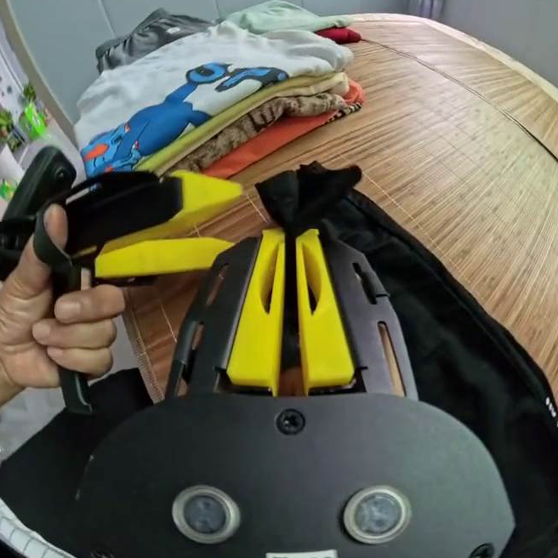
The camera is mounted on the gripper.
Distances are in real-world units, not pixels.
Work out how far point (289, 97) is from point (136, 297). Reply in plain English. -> A straight line from point (289, 97) to point (136, 297) would be 30.2 centimetres long.
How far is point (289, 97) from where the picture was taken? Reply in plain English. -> The z-distance from the camera to point (289, 97) is 24.4 centimetres.
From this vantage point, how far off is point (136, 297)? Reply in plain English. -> From where the picture was taken, point (136, 297) is about 23.6 centimetres away.
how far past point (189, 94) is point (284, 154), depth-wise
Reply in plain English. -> From the camera, point (284, 154) is more distant than point (189, 94) by 8.5 centimetres.
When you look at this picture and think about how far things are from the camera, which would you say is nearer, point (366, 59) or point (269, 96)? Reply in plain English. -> Between point (366, 59) and point (269, 96), the one that comes first in depth is point (269, 96).
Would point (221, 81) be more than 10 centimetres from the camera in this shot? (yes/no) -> Yes
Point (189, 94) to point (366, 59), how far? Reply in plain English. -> Point (189, 94) and point (366, 59) are 48.8 centimetres apart.
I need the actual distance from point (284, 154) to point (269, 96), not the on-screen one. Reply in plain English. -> The real-world distance between point (284, 154) and point (269, 96) is approximately 8.3 centimetres.
